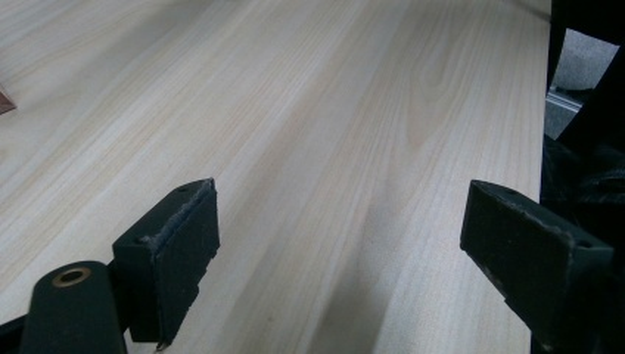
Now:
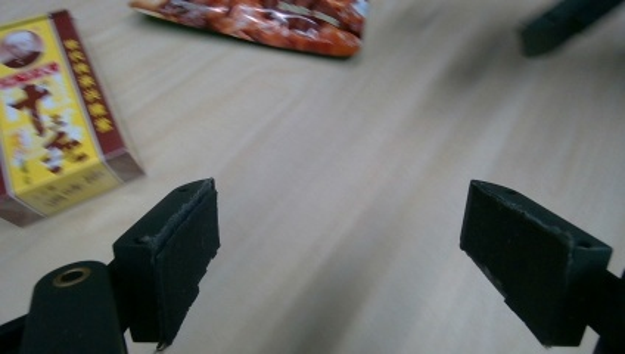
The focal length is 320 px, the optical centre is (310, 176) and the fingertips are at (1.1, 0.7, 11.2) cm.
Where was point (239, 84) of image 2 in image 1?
[121, 19]
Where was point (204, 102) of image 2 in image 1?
[81, 37]
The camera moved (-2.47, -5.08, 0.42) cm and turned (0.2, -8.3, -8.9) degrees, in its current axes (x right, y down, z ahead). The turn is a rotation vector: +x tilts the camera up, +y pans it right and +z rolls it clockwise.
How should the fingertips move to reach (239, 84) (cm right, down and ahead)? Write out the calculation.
Same point in image 1: (121, 19)
Lens distortion: small
With the camera's turn undone = (121, 19) rotated by (-0.2, 8.3, 8.9) degrees = (203, 8)
Disparity in y = 8 - 84 = -76 px
Pixels from centre = 8 - 176 = -168 px
Depth = (focal length * move down - pixels from centre * move ahead) / disparity = (320 * (-5.08) - (-168) * 0.42) / (-76) = (-1625.6 - (-70.56)) / (-76) = -1555.04 / (-76) = 20.5 cm
Right of the camera = (x - centre x) * depth / focal length = (239 - 310) * 20.5 / 320 = -4.5 cm
Down from the camera = (y - centre y) * depth / focal length = (84 - 176) * 20.5 / 320 = -5.9 cm
From the fingertips = (right, down, depth) - fingertips = (-4.5, -5.9, 20.5) - (1.1, 0.7, 11.2) = (-5.6, -6.6, 9.3) cm
Between the fingers? no
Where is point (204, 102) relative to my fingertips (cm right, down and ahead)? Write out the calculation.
Same point in image 1: (81, 37)
Lens distortion: small
With the camera's turn undone = (81, 37) rotated by (-0.2, 8.3, 8.9) degrees = (166, 22)
Disparity in y = 22 - 102 = -80 px
Pixels from centre = 22 - 176 = -154 px
Depth = (focal length * move down - pixels from centre * move ahead) / disparity = (320 * (-5.08) - (-154) * 0.42) / (-80) = (-1625.6 - (-64.68)) / (-80) = -1560.92 / (-80) = 19.5 cm
Right of the camera = (x - centre x) * depth / focal length = (204 - 310) * 19.5 / 320 = -6.5 cm
Down from the camera = (y - centre y) * depth / focal length = (102 - 176) * 19.5 / 320 = -4.5 cm
From the fingertips = (right, down, depth) - fingertips = (-6.5, -4.5, 19.5) - (1.1, 0.7, 11.2) = (-7.6, -5.2, 8.3) cm
Between the fingers? no
